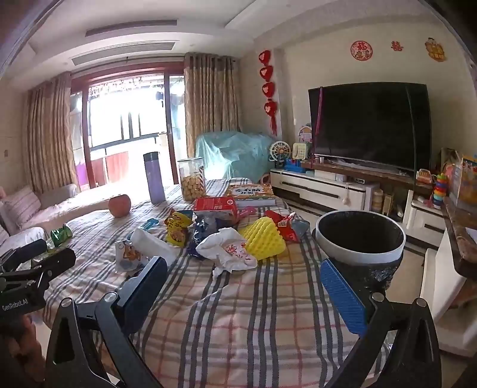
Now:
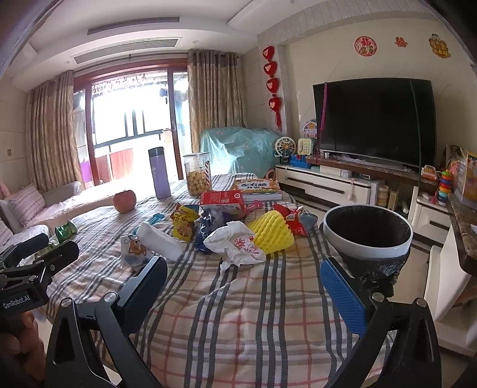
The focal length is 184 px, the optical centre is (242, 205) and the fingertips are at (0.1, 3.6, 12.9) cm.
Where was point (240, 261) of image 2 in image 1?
[232, 268]
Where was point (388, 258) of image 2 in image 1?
[380, 263]
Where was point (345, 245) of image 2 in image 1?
[337, 251]
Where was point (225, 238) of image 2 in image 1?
[217, 244]
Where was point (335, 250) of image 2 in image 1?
[327, 256]
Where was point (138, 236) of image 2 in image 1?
[132, 241]
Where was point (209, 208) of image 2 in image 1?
[202, 214]
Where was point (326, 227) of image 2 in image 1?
[319, 234]
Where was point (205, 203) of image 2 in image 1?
[198, 209]
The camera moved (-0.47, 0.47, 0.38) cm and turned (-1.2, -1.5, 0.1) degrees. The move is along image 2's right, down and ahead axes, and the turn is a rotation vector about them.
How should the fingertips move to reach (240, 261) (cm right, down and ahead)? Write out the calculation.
Match in image 1: (232, 268)
Lens distortion: small
Corrected for the turn = (232, 268) rotated by (1.2, 1.5, -0.1) degrees = (237, 264)
Shift in x = 237 - 240 = -3 px, too small to triangulate
Depth by eye ≈ 24.1 cm
Right of the camera ≈ -0.3 cm
Down from the camera ≈ 7.6 cm
From the fingertips = (right, down, depth) - fingertips = (-0.3, 7.6, 24.1) - (0.1, 3.6, 12.9) = (-0.4, 4.0, 11.2) cm
Between the fingers? no
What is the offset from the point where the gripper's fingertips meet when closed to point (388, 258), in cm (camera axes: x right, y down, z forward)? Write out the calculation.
Match in image 1: (380, 263)
Lens distortion: too large to triangulate
Depth by eye ≈ 21.2 cm
Right of the camera ≈ 22.8 cm
Down from the camera ≈ 8.2 cm
From the fingertips = (right, down, depth) - fingertips = (22.8, 8.2, 21.2) - (0.1, 3.6, 12.9) = (22.7, 4.6, 8.3) cm
Between the fingers? no
